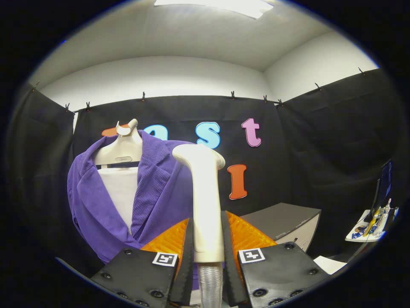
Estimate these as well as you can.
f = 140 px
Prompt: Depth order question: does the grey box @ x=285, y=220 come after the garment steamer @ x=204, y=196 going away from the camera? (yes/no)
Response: Yes.

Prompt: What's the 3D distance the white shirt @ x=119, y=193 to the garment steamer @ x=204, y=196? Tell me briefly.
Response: Looks like 28 cm.

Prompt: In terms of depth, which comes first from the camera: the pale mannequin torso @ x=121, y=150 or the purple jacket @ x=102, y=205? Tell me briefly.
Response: The purple jacket is the nearer one.

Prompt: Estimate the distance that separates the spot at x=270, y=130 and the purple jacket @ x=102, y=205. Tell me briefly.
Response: The distance is about 143 cm.

